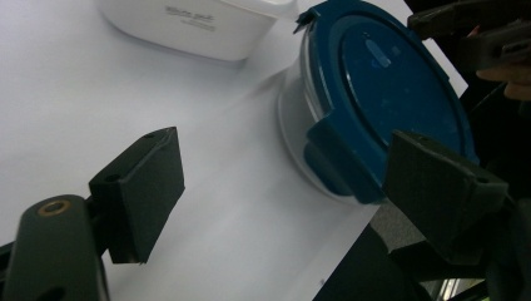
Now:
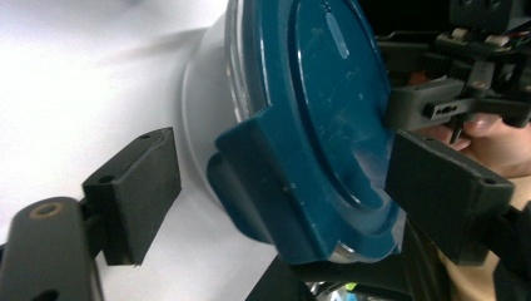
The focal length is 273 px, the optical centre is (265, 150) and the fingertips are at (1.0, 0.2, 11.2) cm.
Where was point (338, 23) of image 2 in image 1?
[377, 43]
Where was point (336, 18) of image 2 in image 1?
[375, 41]
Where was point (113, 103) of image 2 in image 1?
[241, 128]
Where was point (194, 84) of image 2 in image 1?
[285, 107]
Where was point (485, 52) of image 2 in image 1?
out of view
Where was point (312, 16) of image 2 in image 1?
[354, 47]
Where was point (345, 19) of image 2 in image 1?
[383, 38]
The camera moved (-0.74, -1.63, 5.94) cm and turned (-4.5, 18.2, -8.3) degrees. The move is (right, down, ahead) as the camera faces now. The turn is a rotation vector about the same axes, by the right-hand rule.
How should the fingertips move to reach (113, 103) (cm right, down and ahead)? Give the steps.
In image 1: (241, 128)
Lens distortion: small
With the camera's turn undone = (241, 128) rotated by (4.5, -18.2, 8.3) degrees = (153, 93)
Disparity in x = 153 − 113 = 40 px
Pixels from centre = 153 − 265 = -112 px
Depth = (focal length × move right − pixels from centre × move ahead) ÷ disparity = (273 × (-0.74) − (-112) × 5.94) ÷ 40 = (-202.02 − (-665.28)) ÷ 40 = 463.26 ÷ 40 = 11.6 cm
Right of the camera = (x − centre x) × depth ÷ focal length = (113 − 265) × 11.6 ÷ 273 = -6.5 cm
Down from the camera = (y − centre y) × depth ÷ focal length = (103 − 150) × 11.6 ÷ 273 = -2.0 cm
From the fingertips = (right, down, depth) − fingertips = (-6.5, -2.0, 11.6) − (1.0, 0.2, 11.2) = (-7.5, -2.2, 0.4) cm
Would closing now pinch that exact spot? no
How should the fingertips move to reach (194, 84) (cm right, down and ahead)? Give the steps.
In image 1: (285, 107)
Lens distortion: small
With the camera's turn undone = (285, 107) rotated by (4.5, -18.2, 8.3) degrees = (205, 80)
Disparity in x = 205 − 194 = 11 px
Pixels from centre = 205 − 265 = -60 px
Depth = (focal length × move right − pixels from centre × move ahead) ÷ disparity = (273 × (-0.74) − (-60) × 5.94) ÷ 11 = (-202.02 − (-356.4)) ÷ 11 = 154.38 ÷ 11 = 14.0 cm
Right of the camera = (x − centre x) × depth ÷ focal length = (194 − 265) × 14.0 ÷ 273 = -3.6 cm
Down from the camera = (y − centre y) × depth ÷ focal length = (84 − 150) × 14.0 ÷ 273 = -3.4 cm
From the fingertips = (right, down, depth) − fingertips = (-3.6, -3.4, 14.0) − (1.0, 0.2, 11.2) = (-4.6, -3.6, 2.8) cm
Would closing now pinch that exact spot? no
